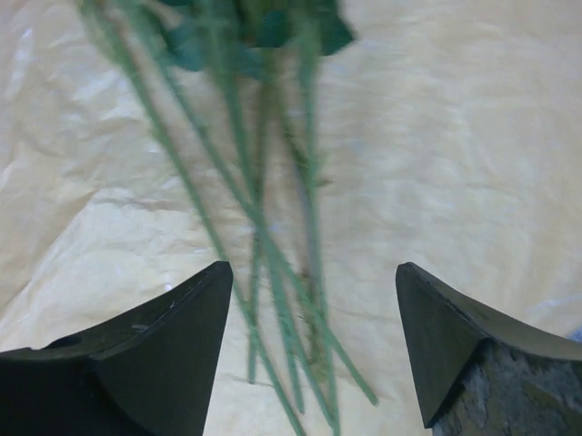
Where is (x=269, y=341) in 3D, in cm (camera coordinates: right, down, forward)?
(-1.5, 8.8, 28.0)

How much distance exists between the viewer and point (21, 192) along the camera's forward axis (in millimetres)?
256

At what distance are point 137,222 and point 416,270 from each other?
194 mm

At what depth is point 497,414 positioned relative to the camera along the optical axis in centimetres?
6.4

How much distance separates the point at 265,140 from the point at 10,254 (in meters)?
0.18

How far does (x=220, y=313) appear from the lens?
13.4cm

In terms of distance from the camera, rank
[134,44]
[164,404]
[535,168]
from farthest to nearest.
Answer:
[535,168]
[134,44]
[164,404]

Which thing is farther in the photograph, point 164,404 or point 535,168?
point 535,168

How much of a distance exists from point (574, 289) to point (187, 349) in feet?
0.96

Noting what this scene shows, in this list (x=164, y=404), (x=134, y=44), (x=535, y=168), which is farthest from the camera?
(x=535, y=168)

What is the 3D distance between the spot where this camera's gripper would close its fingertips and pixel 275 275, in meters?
0.13

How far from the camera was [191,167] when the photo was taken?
0.847 feet

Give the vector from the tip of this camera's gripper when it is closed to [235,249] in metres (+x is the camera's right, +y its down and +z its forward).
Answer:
(-0.046, 0.001, 0.120)

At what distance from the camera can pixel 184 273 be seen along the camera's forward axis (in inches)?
10.64

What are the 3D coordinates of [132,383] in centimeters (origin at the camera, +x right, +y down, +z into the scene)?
(-2.9, 3.0, 7.2)

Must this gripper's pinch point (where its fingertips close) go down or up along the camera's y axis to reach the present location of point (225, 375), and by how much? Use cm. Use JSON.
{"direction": "down", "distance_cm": 9.3}

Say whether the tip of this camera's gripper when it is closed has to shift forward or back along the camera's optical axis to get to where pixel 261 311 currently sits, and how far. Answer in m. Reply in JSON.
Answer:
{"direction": "forward", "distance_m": 0.127}

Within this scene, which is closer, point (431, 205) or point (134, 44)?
point (134, 44)

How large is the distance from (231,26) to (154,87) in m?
0.07

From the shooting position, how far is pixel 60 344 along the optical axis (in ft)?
0.25

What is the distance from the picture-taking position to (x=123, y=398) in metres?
0.07

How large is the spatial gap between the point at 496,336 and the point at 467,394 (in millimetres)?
14

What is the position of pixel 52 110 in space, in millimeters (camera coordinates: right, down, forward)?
(-146, -66, 250)

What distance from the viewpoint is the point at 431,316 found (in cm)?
10.3

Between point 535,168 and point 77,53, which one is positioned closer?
point 77,53

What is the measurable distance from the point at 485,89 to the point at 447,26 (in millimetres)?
48

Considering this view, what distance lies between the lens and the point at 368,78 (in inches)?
9.96
